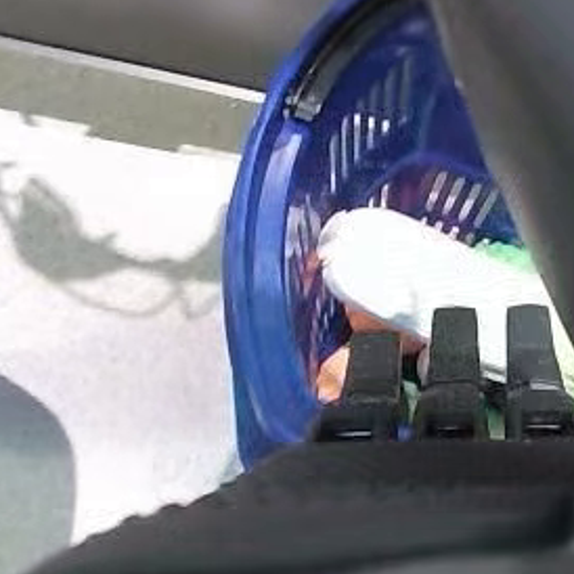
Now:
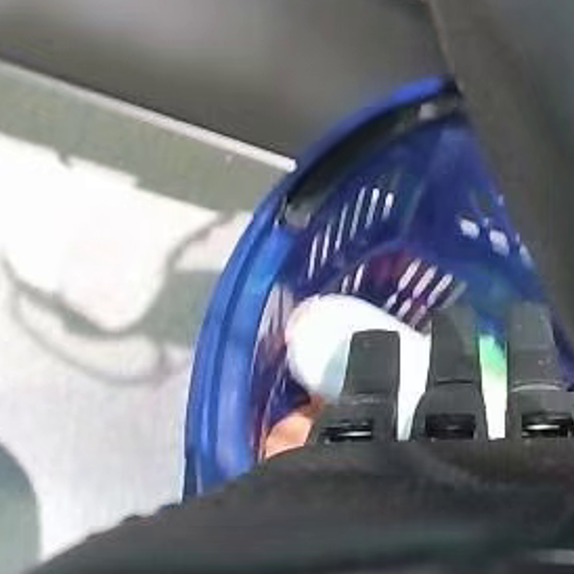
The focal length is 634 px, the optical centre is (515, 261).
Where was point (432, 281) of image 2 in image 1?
[462, 192]
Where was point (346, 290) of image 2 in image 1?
[374, 204]
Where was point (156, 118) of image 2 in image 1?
[152, 73]
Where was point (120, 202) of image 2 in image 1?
[131, 162]
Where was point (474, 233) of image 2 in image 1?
hidden
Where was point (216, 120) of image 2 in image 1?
[214, 65]
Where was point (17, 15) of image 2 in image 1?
out of view
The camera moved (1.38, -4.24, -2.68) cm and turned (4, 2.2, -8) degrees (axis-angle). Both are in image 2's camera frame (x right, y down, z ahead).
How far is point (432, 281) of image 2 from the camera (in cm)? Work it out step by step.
Same point in image 1: (462, 192)
Lens distortion: small
With the camera's turn undone = (462, 192) rotated by (-4, -2.2, 8) degrees = (445, 228)
Parallax in y = 228 - 281 = -53 px
Pixels from centre = 228 - 261 = -33 px
Depth = (focal length * move down - pixels from centre * move ahead) / parallax = (634 * (-4.24) - (-33) * (-2.68)) / (-53) = (-2688.16 - 88.44) / (-53) = -2776.6 / (-53) = 52.4 cm
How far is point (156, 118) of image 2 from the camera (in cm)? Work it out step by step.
Same point in image 1: (152, 73)
Lens distortion: small
With the camera's turn undone = (152, 73) rotated by (-4, -2.2, 8) degrees = (154, 67)
Parallax in y = 67 - 118 = -51 px
Pixels from centre = 67 - 261 = -194 px
Depth = (focal length * move down - pixels from centre * move ahead) / parallax = (634 * (-4.24) - (-194) * (-2.68)) / (-51) = (-2688.16 - 519.92) / (-51) = -3208.08 / (-51) = 62.9 cm
